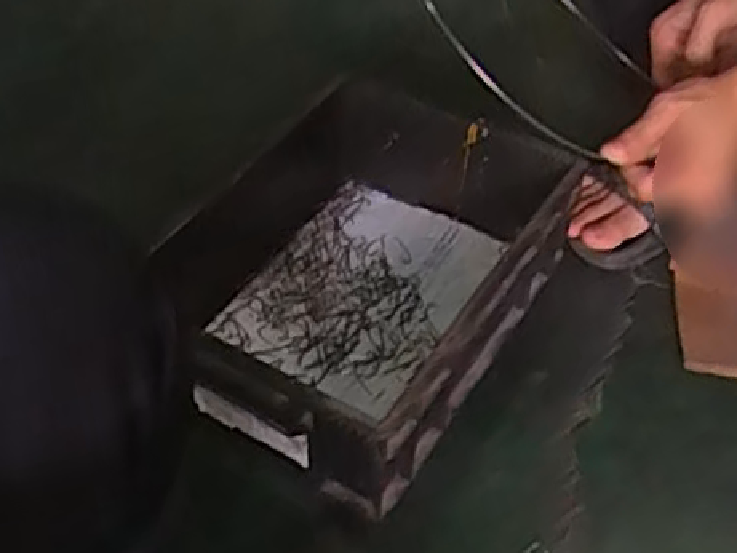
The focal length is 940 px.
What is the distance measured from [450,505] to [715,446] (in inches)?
9.08

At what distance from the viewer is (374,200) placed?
36.07 inches

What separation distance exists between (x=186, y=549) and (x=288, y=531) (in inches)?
2.85

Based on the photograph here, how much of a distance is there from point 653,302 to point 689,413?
114 mm

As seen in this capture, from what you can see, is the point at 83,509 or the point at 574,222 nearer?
the point at 83,509

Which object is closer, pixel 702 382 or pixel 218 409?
pixel 218 409

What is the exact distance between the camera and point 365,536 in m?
0.67

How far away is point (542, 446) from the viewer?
743mm

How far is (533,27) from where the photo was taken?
114.3 centimetres

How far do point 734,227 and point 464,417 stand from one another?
29.6 centimetres

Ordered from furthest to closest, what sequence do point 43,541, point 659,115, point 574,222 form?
point 574,222 → point 659,115 → point 43,541

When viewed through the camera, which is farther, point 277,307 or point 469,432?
point 277,307

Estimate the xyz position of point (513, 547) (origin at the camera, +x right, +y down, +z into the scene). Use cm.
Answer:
(10.5, 19.5, 68.0)

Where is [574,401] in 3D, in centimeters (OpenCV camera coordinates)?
(16.9, 10.3, 77.3)

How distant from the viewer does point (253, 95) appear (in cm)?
131.6

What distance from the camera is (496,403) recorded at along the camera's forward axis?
0.76 m

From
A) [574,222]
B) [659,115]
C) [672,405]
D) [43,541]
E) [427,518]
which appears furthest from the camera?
[574,222]

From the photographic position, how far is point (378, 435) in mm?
600

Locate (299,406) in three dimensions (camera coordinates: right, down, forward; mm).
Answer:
(-45, 85, 619)

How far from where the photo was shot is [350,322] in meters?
0.81

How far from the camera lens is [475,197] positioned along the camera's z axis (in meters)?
0.87

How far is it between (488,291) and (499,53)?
55.7 centimetres

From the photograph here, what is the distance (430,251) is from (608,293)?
164 mm
